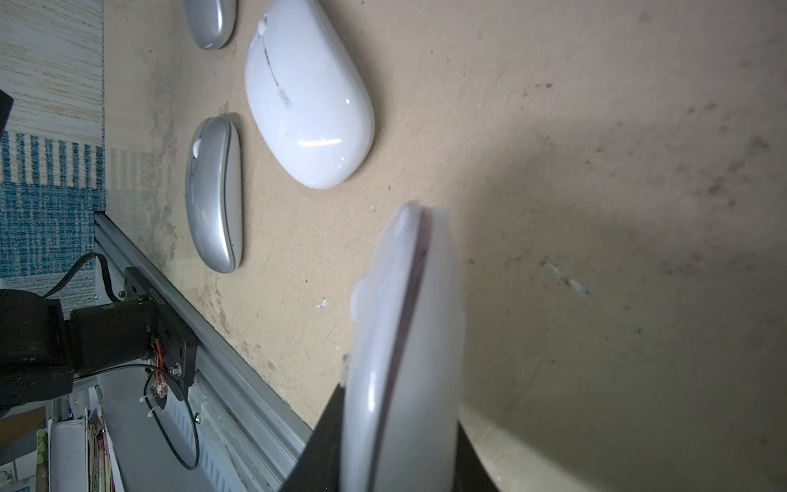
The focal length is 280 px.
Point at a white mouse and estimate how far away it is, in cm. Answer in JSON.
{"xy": [307, 94], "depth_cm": 12.5}
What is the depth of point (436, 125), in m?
0.12
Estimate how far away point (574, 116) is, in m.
0.09
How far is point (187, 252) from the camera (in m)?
0.28
